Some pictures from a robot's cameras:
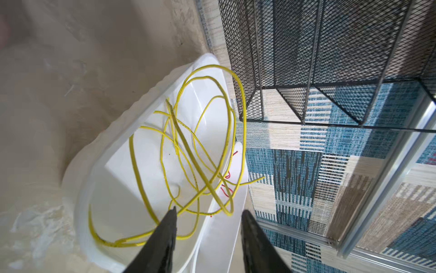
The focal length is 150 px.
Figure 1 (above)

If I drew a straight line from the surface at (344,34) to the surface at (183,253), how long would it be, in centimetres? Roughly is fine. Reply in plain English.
Somewhere around 41 centimeters.

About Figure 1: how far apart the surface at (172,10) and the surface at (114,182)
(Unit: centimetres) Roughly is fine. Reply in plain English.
roughly 24 centimeters

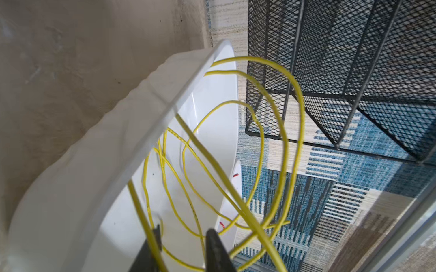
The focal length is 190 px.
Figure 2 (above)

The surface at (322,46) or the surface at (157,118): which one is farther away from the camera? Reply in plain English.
the surface at (322,46)

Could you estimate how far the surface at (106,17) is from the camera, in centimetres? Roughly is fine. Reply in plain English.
Maybe 12 centimeters.

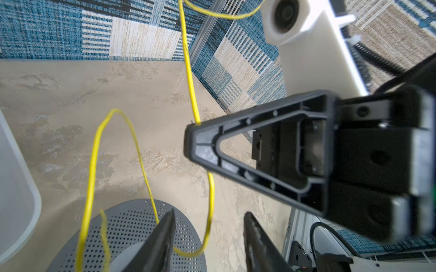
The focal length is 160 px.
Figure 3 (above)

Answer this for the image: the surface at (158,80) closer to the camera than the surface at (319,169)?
No

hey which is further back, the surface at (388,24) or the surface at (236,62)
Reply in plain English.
The surface at (236,62) sits farther back.

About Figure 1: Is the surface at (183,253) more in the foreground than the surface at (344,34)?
Yes

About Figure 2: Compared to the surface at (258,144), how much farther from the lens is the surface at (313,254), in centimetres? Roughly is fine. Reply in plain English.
That's about 23 centimeters.

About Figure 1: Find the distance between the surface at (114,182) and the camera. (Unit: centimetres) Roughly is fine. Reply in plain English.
I'd say 16 centimeters.

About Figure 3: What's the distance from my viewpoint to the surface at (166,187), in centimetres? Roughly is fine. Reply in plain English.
I'd say 34 centimeters.

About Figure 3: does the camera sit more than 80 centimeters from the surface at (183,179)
No

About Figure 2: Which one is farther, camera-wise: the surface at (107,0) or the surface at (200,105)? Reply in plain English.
The surface at (200,105) is deeper.

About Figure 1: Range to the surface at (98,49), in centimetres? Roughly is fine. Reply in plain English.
15 centimeters.

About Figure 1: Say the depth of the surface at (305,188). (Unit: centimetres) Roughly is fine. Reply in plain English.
It's roughly 58 centimeters from the lens.

